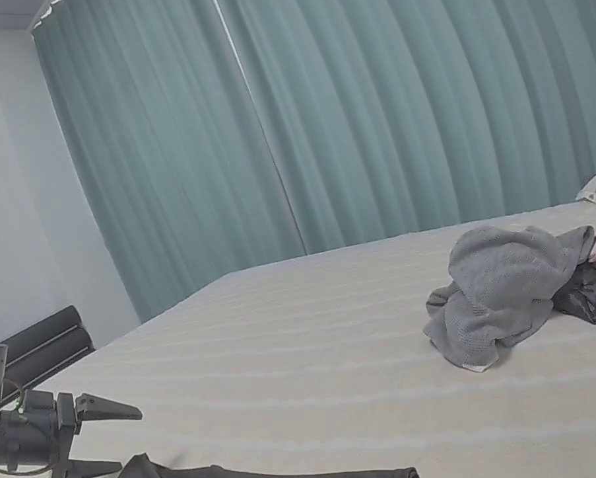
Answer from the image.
Operator: Which is at less depth: pixel (x=61, y=421) or pixel (x=94, y=43)?
Robot: pixel (x=61, y=421)
Operator: Please verify whether the lens is less than 2 m from pixel (x=509, y=159). Answer yes or no.
Robot: yes
Operator: Please compare pixel (x=4, y=110) and pixel (x=276, y=63) and say which is nearer to the camera.
Robot: pixel (x=276, y=63)
Operator: How far off is pixel (x=461, y=295) from whoever took this picture?
Robot: 0.40 m
